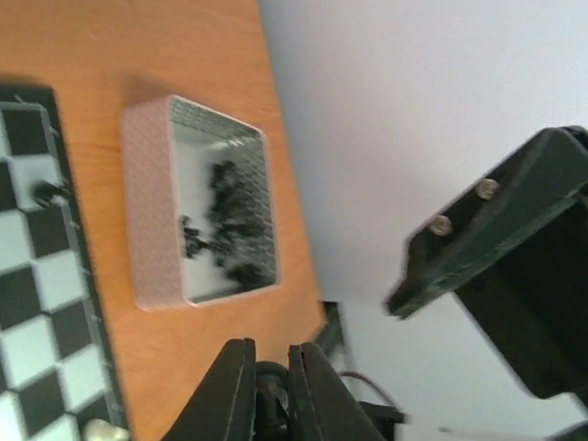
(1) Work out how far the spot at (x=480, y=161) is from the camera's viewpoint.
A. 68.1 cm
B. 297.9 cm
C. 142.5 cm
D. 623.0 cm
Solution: A. 68.1 cm
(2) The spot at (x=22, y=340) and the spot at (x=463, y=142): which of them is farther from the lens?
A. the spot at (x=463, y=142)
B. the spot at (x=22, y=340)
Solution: A. the spot at (x=463, y=142)
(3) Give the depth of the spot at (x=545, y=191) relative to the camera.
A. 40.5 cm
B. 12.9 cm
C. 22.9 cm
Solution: B. 12.9 cm
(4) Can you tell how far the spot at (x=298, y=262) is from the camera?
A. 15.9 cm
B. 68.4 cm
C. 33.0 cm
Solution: B. 68.4 cm
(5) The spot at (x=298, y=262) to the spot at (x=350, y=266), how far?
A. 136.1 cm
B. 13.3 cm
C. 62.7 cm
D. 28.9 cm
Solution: B. 13.3 cm
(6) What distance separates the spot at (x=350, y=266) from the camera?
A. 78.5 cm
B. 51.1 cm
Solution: A. 78.5 cm
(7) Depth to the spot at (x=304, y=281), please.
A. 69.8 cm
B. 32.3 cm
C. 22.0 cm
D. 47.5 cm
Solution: A. 69.8 cm
